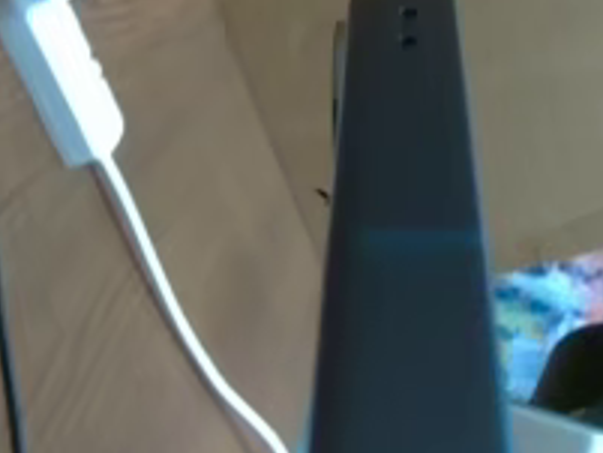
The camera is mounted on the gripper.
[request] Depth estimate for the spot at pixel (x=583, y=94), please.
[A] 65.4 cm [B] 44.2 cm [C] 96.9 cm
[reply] C
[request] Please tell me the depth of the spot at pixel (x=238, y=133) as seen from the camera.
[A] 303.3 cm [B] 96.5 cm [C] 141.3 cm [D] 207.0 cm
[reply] B
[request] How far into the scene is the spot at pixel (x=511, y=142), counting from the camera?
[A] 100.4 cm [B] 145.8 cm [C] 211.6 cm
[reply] A
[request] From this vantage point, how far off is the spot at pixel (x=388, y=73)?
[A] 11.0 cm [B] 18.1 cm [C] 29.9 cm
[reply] A
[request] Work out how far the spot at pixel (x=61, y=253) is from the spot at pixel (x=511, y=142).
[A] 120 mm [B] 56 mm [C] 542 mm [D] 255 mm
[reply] C
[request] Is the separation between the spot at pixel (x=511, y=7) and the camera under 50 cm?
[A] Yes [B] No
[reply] B
